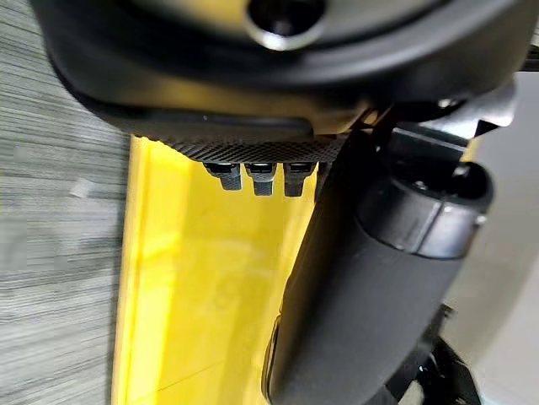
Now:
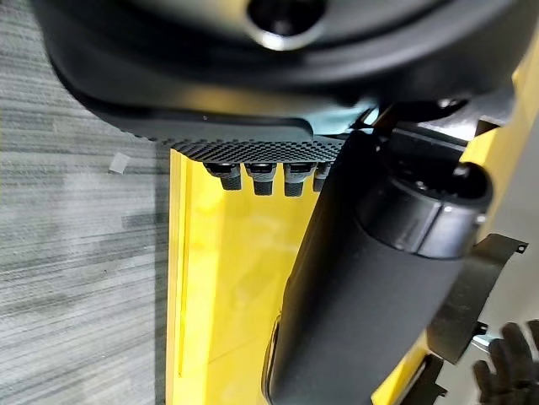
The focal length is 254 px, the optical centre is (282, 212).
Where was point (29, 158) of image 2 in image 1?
out of view
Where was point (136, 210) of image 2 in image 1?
[95, 233]
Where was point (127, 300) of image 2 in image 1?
[79, 322]
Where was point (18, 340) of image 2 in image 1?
out of view
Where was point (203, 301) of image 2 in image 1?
[154, 327]
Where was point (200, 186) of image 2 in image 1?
[156, 216]
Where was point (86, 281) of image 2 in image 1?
[37, 302]
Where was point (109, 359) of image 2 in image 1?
[55, 382]
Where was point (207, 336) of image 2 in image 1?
[157, 362]
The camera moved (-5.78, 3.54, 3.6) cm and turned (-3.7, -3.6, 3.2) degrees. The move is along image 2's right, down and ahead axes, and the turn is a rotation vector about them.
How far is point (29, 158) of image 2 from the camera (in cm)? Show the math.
Match in image 1: out of view, so can't triangulate
Depth by eye: about 42.2 cm
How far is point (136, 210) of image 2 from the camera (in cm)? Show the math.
Match in image 1: (95, 233)
Lens distortion: small
With the camera's turn undone = (95, 233) rotated by (3.7, 3.6, -3.2) degrees = (120, 225)
Disparity in x = 120 - 136 = -16 px
Pixels from centre = 120 - 282 = -162 px
Depth = (focal length * move right - pixels from centre * move ahead) / disparity = (254 * (-5.78) - (-162) * 3.6) / (-16) = (-1468.12 - (-583.2)) / (-16) = -884.92 / (-16) = 55.3 cm
